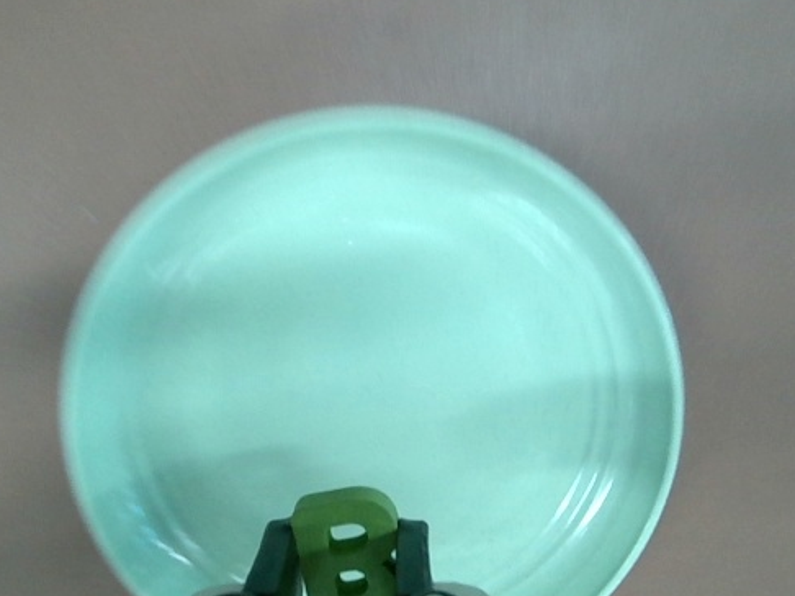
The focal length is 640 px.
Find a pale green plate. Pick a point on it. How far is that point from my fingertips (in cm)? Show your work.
Where the fingertips would meet: pixel (346, 555), depth ≈ 16.4 cm
Pale green plate: pixel (368, 297), depth ≈ 22.0 cm
Forward = object depth − fingertip depth = 22.0 − 16.4 = 5.6 cm
Right of the fingertips ≈ 0.4 cm
Down from the fingertips ≈ -6.9 cm
Total distance = √(forward² + right² + down²) = √(5.6² + 0.4² + (-6.9)²) = 8.9 cm
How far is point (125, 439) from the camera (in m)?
0.219
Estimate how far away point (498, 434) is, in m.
0.230
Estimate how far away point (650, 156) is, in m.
0.216
